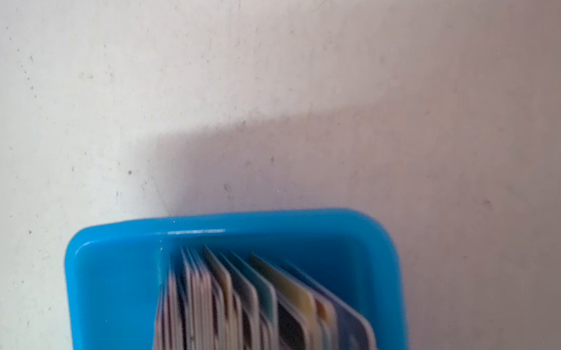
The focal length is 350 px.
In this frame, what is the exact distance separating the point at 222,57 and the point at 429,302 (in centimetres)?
10.1

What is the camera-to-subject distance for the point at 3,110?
16.0cm

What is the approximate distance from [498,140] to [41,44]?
186 mm

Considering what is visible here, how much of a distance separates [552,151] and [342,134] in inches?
2.00

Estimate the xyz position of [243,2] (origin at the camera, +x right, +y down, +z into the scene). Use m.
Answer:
(-0.015, -0.058, 0.128)

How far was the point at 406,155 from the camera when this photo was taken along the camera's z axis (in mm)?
115

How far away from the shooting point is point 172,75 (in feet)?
0.442

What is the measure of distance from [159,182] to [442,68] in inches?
3.97

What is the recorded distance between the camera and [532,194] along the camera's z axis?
108mm

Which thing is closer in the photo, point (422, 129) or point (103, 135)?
point (422, 129)

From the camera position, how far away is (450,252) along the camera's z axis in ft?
0.369

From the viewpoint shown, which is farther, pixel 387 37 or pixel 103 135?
pixel 103 135

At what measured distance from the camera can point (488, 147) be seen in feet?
0.364

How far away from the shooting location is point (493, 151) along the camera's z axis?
4.35 inches

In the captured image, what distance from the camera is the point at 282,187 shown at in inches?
4.88

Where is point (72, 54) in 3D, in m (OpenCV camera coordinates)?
(-0.096, -0.053, 0.148)

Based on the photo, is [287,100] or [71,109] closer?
[287,100]
